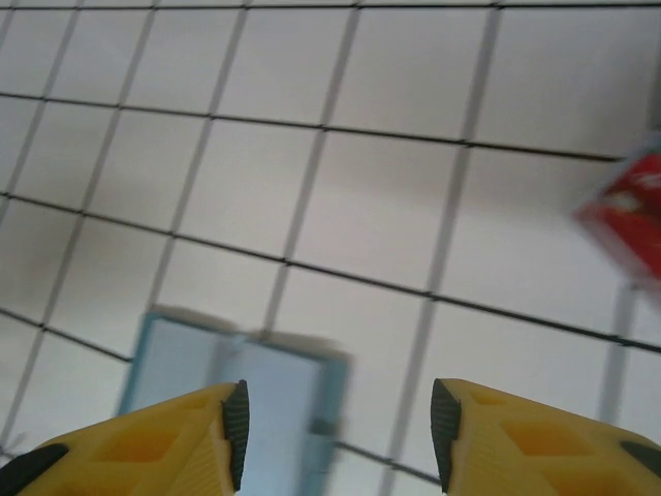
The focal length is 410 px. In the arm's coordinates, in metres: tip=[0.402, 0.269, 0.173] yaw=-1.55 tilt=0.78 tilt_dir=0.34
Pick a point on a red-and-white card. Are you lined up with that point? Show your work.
Red-and-white card: at (630, 212)
Where the gripper would land if lowered vertically: (418, 378)
Offset right in the picture ≈ 0.113 m
Offset up in the picture ≈ 0.079 m
Picture right, in the arm's axes = (cos(yaw), sin(yaw)) = (cos(-1.55), sin(-1.55)) = (0.021, -1.000)
Picture up, in the arm's axes = (-sin(yaw), cos(yaw)) = (1.000, 0.021)
Move = offset right × picture right + offset up × picture up = 0.113 × (0.021, -1.000) + 0.079 × (1.000, 0.021) = (0.081, -0.111) m
Target = tip + move = (0.402, 0.269) + (0.081, -0.111) = (0.483, 0.158) m
Distance to move = √(0.081² + (-0.111)²) = 0.137 m
Lined up (within 0.02 m)? 0.137 ≥ 0.02, so no
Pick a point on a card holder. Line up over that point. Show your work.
Card holder: at (258, 382)
Where the gripper would land if lowered vertically: (418, 378)
Offset right in the picture ≈ -0.097 m
Offset up in the picture ≈ -0.002 m
Picture right, in the arm's axes = (cos(yaw), sin(yaw)) = (cos(-1.55), sin(-1.55)) = (0.021, -1.000)
Picture up, in the arm's axes = (-sin(yaw), cos(yaw)) = (1.000, 0.021)
Move = offset right × picture right + offset up × picture up = -0.097 × (0.021, -1.000) + (-0.002) × (1.000, 0.021) = (-0.004, 0.097) m
Target = tip + move = (0.402, 0.269) + (-0.004, 0.097) = (0.398, 0.366) m
Distance to move = √((-0.004)² + 0.097²) = 0.097 m
Lined up before the move (within 0.02 m)? 0.097 ≥ 0.02, so no
